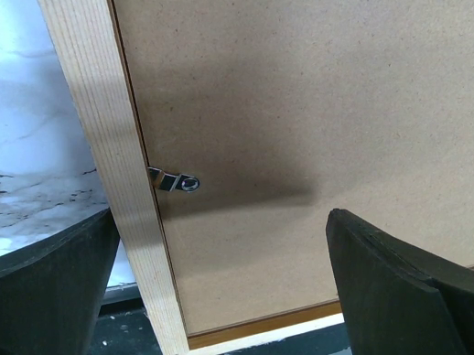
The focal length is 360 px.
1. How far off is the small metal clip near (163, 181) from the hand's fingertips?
30 millimeters
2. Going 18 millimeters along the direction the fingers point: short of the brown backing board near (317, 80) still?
Yes
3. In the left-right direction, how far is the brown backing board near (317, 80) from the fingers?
Right 35 millimeters
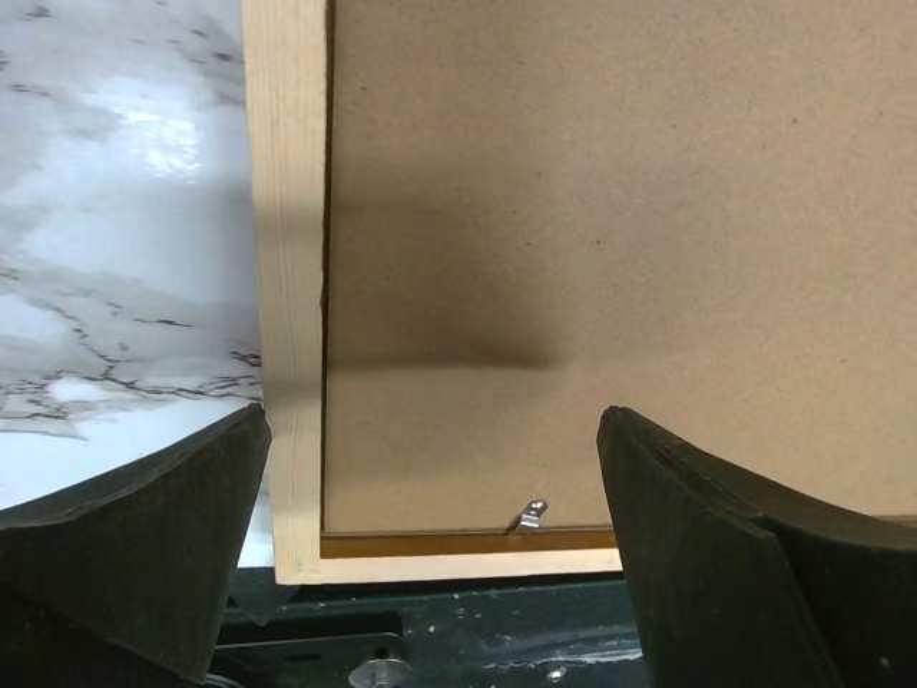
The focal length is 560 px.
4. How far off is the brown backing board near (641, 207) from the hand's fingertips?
79 millimeters
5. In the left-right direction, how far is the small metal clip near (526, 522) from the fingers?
Right 31 millimeters
